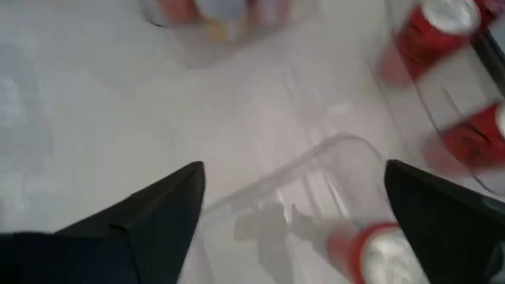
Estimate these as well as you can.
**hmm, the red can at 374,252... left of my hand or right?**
right

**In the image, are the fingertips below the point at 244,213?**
no

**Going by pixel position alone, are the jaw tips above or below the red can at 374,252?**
above

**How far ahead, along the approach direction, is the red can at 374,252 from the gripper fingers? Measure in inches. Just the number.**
2.6

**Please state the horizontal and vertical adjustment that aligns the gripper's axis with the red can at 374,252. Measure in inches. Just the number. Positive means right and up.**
2.7, -4.1

